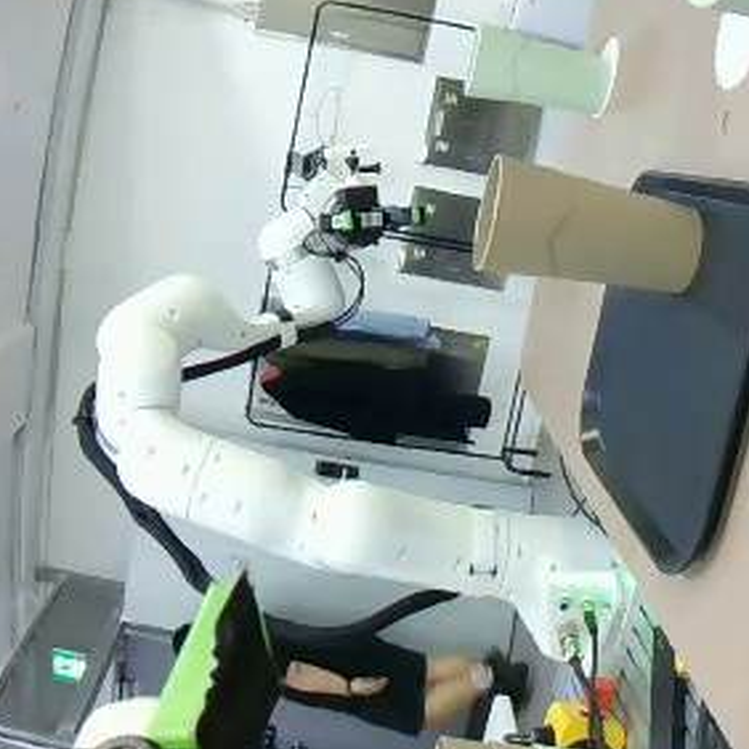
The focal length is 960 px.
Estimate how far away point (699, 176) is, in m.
0.69
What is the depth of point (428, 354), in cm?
435.5
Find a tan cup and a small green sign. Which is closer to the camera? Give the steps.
Tan cup: at (548, 224), depth ~ 66.6 cm
Small green sign: at (65, 662), depth ~ 437.4 cm
Depths: 66.6 < 437.4
Answer: tan cup
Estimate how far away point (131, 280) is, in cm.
431.3
